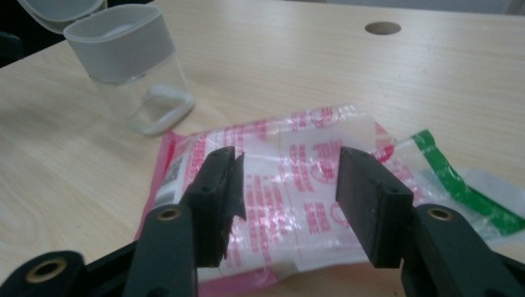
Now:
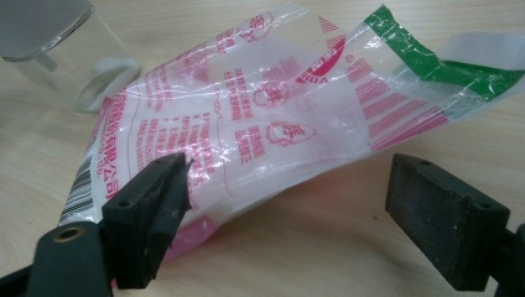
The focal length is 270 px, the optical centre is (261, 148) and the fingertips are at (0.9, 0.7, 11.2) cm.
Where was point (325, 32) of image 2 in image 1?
[377, 134]
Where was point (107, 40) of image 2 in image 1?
[174, 74]
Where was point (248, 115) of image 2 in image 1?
[309, 188]
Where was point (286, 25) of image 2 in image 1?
[349, 122]
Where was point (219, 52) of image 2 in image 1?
[291, 128]
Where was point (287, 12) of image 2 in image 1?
[351, 112]
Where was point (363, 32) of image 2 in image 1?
[408, 145]
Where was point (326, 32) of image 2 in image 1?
[378, 134]
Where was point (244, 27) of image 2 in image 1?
[315, 115]
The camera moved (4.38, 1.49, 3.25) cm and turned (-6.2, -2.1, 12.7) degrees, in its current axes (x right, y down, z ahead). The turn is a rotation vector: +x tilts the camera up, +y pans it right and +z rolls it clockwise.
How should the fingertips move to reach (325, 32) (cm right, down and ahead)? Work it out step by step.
Match in image 1: (377, 134)
Lens distortion: small
Corrected for the turn = (377, 134) rotated by (6.2, 2.1, -12.7) degrees = (381, 77)
Disparity in x = 381 − 325 = 56 px
Pixels from centre = 381 − 261 = 120 px
Depth = (focal length × move right − pixels from centre × move ahead) ÷ disparity = (270 × 4.38 − 120 × 3.25) ÷ 56 = (1182.6 − 390) ÷ 56 = 792.6 ÷ 56 = 14.2 cm
Right of the camera = (x − centre x) × depth ÷ focal length = (325 − 261) × 14.2 ÷ 270 = 3.4 cm
Down from the camera = (y − centre y) × depth ÷ focal length = (32 − 148) × 14.2 ÷ 270 = -6.1 cm
From the fingertips = (right, down, depth) − fingertips = (3.4, -6.1, 14.2) − (0.9, 0.7, 11.2) = (2.5, -6.8, 3.0) cm
Between the fingers? no
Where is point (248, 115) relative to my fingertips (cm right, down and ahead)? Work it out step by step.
Match in image 1: (309, 188)
Lens distortion: small
Corrected for the turn = (309, 188) rotated by (6.2, 2.1, -12.7) degrees = (323, 146)
Disparity in x = 323 − 248 = 75 px
Pixels from centre = 323 − 261 = 62 px
Depth = (focal length × move right − pixels from centre × move ahead) ÷ disparity = (270 × 4.38 − 62 × 3.25) ÷ 75 = (1182.6 − 201.5) ÷ 75 = 981.1 ÷ 75 = 13.1 cm
Right of the camera = (x − centre x) × depth ÷ focal length = (248 − 261) × 13.1 ÷ 270 = -0.6 cm
Down from the camera = (y − centre y) × depth ÷ focal length = (115 − 148) × 13.1 ÷ 270 = -1.6 cm
From the fingertips = (right, down, depth) − fingertips = (-0.6, -1.6, 13.1) − (0.9, 0.7, 11.2) = (-1.5, -2.3, 1.9) cm
Between the fingers? no
